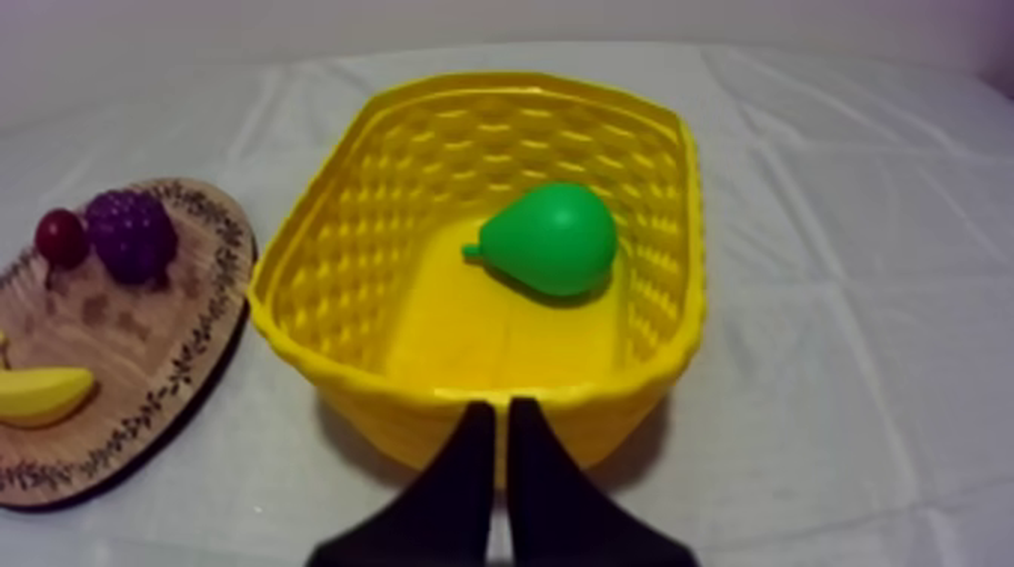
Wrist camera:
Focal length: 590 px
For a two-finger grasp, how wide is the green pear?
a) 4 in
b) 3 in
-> b
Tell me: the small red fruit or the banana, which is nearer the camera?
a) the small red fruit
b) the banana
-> b
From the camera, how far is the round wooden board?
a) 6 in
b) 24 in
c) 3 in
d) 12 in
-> d
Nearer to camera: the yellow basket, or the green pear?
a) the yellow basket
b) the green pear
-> a
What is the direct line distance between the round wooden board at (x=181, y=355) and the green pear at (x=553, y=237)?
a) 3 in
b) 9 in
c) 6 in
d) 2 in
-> b
